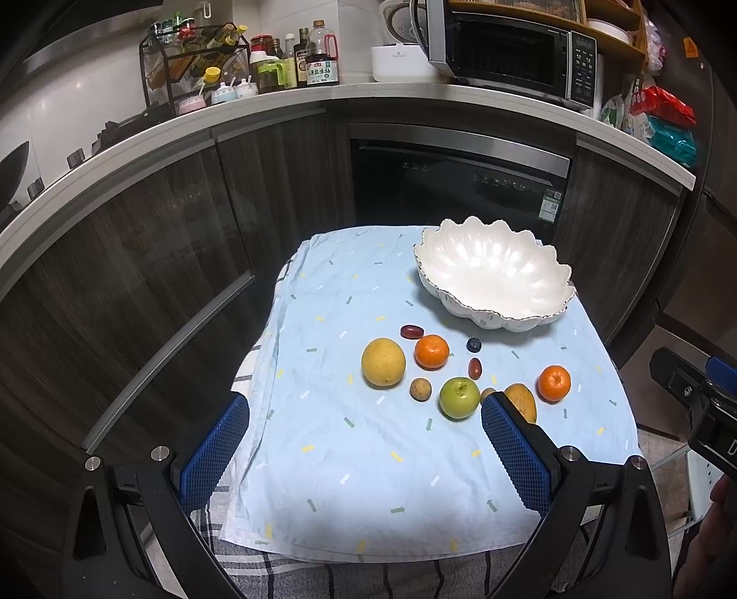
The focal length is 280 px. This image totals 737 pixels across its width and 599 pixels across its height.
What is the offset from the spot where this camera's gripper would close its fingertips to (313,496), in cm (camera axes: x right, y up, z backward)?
(-5.3, -15.9, -11.9)

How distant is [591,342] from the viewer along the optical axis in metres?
0.358

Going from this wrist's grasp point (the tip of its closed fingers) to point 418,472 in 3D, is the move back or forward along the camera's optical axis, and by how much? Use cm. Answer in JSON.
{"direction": "forward", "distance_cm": 13.4}

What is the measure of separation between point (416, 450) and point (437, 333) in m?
0.181

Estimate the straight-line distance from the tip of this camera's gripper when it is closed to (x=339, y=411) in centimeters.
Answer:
21.3

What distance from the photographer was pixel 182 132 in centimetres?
33.1

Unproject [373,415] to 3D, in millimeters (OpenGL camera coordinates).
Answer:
(10, -121, -320)

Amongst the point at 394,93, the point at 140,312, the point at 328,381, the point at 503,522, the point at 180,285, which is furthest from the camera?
the point at 394,93

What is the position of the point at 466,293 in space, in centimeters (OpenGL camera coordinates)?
(17.4, 3.3, -45.9)

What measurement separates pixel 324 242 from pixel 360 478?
47.1 centimetres

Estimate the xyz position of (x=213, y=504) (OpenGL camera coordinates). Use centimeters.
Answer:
(-17.2, -21.8, -23.2)

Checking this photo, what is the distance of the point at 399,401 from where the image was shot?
1.092 ft

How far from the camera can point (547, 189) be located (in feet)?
1.702

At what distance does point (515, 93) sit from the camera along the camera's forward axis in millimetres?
547

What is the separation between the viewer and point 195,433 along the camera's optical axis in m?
0.072

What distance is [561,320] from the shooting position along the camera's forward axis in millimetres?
400

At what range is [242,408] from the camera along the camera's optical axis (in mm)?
94

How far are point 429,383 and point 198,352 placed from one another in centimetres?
50.9

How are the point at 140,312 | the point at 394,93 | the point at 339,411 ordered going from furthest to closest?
the point at 394,93 → the point at 140,312 → the point at 339,411

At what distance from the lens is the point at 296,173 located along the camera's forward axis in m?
0.643

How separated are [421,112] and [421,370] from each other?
23.66 inches

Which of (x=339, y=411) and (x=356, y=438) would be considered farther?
(x=339, y=411)

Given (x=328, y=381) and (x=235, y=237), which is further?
(x=235, y=237)

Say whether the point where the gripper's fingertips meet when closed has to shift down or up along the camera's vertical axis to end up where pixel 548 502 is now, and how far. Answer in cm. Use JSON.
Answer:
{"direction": "down", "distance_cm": 1.8}

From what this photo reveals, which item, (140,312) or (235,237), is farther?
(235,237)

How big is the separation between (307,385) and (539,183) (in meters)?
0.654

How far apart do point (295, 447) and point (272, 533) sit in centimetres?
10.8
